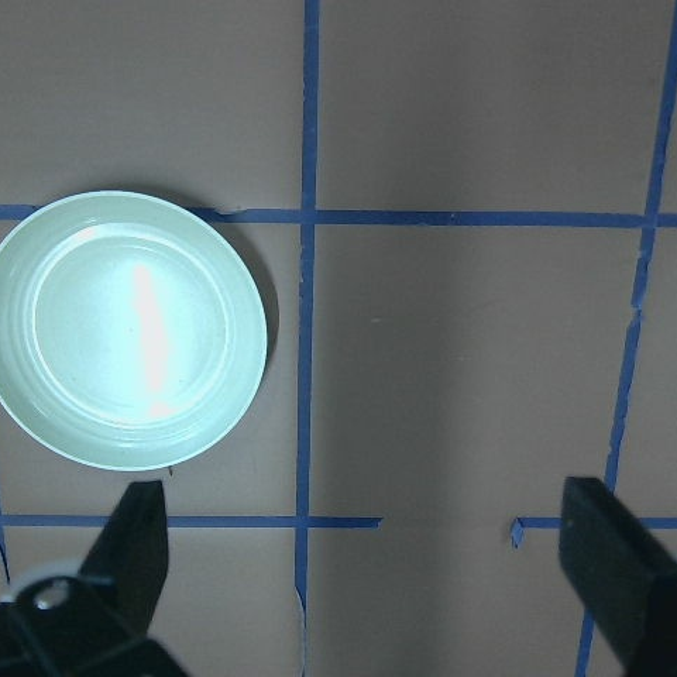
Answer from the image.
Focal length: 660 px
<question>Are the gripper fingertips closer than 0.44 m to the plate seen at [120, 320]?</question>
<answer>Yes.</answer>
